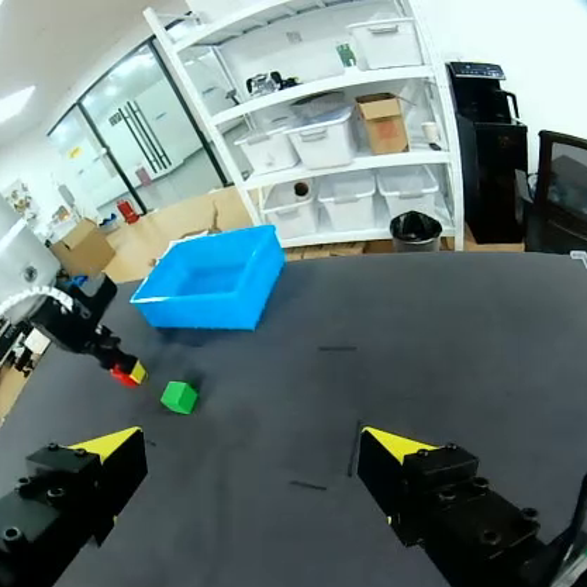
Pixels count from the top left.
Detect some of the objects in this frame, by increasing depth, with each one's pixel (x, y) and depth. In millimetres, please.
green cube: [179, 397], 347 mm
blue plastic bin: [225, 280], 529 mm
cardboard box: [382, 116], 931 mm
clear plastic storage box: [327, 140], 1079 mm
white storage shelf: [363, 161], 1130 mm
clear plastic storage box: [411, 187], 1203 mm
black trash can: [411, 231], 1255 mm
clear plastic storage box: [269, 151], 1300 mm
clear plastic storage box: [346, 199], 1345 mm
clear plastic storage box: [293, 216], 1528 mm
white storage shelf: [324, 235], 1552 mm
cardboard box: [85, 249], 2902 mm

